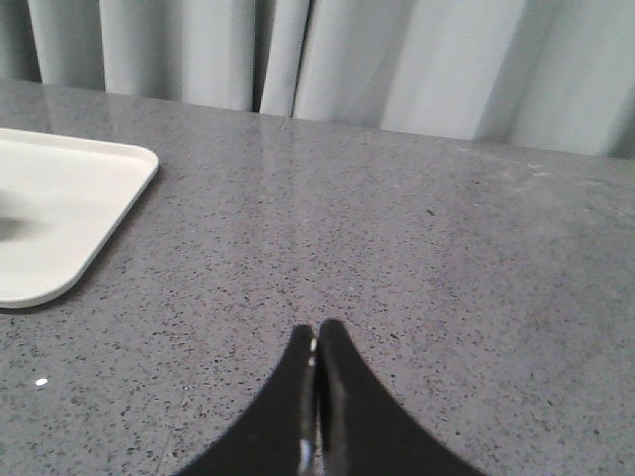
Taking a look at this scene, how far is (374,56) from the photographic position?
60.8 centimetres

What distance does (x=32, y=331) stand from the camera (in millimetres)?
298

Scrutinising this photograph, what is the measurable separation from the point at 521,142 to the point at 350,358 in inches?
25.45

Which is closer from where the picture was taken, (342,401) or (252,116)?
(342,401)

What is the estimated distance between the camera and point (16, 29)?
2.021 ft

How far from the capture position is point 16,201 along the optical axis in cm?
40.5

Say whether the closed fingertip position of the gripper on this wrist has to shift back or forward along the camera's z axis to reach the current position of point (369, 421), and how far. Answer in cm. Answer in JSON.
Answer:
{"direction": "back", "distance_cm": 4.4}

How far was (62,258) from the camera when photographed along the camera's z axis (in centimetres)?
35.3

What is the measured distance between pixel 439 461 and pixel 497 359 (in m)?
0.284

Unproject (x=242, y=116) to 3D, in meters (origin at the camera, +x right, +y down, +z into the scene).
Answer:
(-0.089, -0.137, 0.608)

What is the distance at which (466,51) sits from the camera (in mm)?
580

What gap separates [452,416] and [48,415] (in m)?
0.218

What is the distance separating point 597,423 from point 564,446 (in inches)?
1.25

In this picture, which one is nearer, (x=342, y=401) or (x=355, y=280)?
(x=342, y=401)

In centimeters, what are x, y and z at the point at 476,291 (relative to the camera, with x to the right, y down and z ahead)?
(12.4, 5.0, 37.6)

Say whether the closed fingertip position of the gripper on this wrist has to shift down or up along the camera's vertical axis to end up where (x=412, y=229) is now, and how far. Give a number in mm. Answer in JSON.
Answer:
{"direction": "up", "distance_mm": 29}

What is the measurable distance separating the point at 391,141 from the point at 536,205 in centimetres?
18.3

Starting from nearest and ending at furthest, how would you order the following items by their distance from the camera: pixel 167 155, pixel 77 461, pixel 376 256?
pixel 77 461 → pixel 376 256 → pixel 167 155

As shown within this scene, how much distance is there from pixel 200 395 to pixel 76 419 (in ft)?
0.205

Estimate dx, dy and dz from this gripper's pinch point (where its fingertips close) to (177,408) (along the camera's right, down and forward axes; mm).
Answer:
(-77, 66, 149)

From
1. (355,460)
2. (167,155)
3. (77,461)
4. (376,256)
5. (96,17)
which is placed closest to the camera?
(355,460)

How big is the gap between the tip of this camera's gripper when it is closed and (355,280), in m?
0.256

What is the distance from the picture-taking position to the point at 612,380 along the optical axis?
12.44 inches

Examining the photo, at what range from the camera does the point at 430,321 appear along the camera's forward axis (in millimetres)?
343

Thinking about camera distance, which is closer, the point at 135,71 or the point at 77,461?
the point at 77,461

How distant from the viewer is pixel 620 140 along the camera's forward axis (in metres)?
0.628

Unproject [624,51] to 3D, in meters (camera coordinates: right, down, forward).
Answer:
(0.357, -0.202, 0.566)
